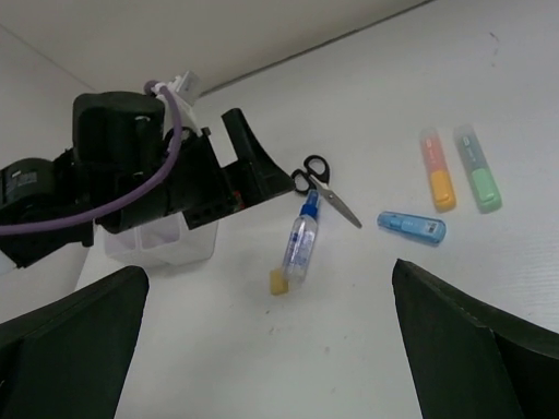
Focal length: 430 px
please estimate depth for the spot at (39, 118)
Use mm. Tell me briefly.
About 943 mm.

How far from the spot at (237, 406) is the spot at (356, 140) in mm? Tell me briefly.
Approximately 398 mm.

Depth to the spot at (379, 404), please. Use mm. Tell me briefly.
Estimated at 441 mm.

